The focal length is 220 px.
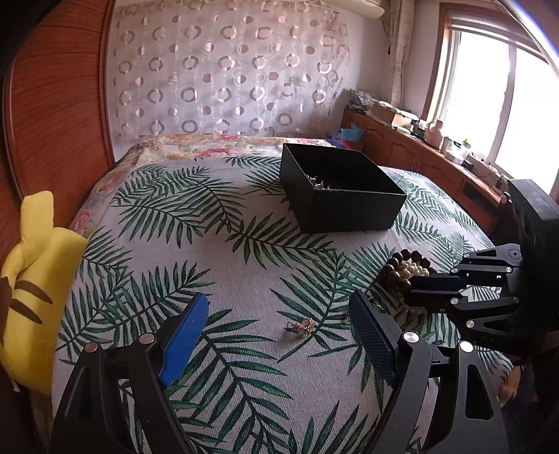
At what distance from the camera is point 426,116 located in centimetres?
142.3

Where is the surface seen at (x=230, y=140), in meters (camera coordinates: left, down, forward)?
(0.309, -0.611, 1.229)

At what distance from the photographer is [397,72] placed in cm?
142.2

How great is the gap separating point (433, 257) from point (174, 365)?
0.299m

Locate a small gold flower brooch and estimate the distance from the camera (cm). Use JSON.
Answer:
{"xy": [302, 327], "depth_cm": 15.3}

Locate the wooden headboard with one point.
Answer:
[52, 105]

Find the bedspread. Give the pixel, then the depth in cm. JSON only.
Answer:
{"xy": [175, 227], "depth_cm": 21.4}

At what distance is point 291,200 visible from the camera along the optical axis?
26.2 cm

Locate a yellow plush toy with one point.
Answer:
(31, 279)

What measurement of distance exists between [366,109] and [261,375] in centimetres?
230.7

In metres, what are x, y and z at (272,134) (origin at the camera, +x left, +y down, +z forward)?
(0.072, -1.054, 2.027)

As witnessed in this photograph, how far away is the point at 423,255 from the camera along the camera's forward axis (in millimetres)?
233

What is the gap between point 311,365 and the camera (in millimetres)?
131

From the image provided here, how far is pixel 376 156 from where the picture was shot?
1.702m

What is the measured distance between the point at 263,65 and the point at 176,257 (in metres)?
2.074

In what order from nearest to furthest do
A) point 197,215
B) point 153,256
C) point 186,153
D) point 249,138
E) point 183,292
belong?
point 183,292 < point 153,256 < point 197,215 < point 186,153 < point 249,138

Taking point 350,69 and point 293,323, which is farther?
point 350,69

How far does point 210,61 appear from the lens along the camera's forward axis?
1.352 meters

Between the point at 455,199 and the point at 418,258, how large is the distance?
131.5cm

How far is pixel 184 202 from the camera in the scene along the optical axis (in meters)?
0.249

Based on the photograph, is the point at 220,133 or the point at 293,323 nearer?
the point at 293,323
